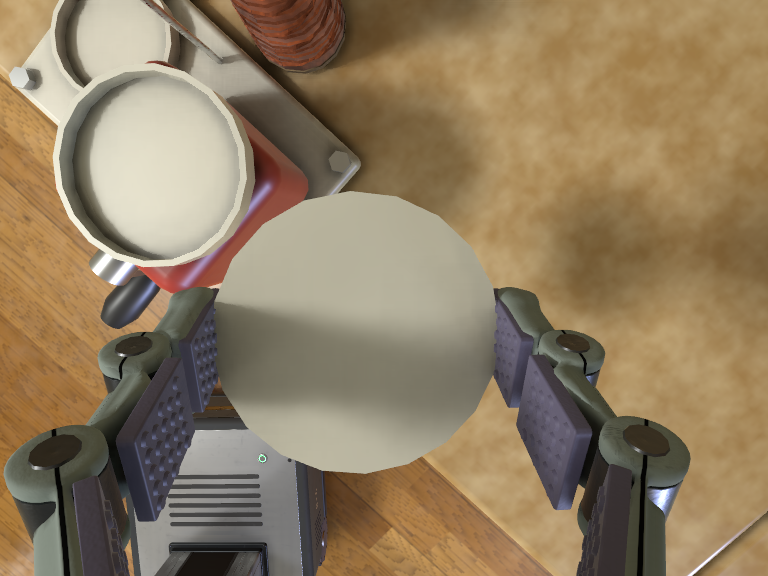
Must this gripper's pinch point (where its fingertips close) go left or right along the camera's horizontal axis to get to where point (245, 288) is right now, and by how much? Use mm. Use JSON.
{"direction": "left", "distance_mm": 30}

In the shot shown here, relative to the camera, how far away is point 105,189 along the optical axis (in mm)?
242

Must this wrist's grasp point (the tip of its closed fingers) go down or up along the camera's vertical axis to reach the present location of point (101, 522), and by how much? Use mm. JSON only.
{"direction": "down", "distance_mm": 19}

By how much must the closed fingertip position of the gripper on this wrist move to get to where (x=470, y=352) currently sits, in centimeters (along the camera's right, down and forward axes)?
(3.2, 0.3, 0.3)

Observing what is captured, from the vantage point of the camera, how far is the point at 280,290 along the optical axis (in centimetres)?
13.6

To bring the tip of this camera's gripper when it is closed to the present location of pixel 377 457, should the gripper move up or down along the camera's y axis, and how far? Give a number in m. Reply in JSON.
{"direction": "down", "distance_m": 0.033}

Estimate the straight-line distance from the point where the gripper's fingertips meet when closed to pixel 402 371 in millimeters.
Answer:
15

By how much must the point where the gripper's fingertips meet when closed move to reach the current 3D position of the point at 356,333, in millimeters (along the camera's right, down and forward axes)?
(0, -3, 0)

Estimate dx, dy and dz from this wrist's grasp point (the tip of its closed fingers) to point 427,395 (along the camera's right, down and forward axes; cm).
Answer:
(2.0, 1.5, 0.3)

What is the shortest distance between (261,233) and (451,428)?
0.251ft

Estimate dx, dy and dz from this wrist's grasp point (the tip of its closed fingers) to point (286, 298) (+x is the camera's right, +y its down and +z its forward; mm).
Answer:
(-19, -12, -3)

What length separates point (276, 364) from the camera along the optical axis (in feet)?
0.454

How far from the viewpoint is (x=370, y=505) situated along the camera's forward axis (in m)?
1.344

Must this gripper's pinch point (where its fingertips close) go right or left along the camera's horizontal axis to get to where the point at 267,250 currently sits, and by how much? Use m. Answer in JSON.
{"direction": "left", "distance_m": 0.024}

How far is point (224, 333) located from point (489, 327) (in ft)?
0.240

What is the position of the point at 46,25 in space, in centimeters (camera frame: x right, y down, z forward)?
(-22.7, -17.7, 33.8)

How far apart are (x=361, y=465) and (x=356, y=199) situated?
0.075 meters

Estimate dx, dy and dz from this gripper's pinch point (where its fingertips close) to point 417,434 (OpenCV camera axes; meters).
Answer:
(0.017, 0.027, 0.005)

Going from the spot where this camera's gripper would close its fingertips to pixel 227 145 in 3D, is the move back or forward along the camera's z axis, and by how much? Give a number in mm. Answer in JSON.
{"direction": "forward", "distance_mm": 96}

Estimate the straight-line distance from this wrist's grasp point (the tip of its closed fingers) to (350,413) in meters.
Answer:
0.021
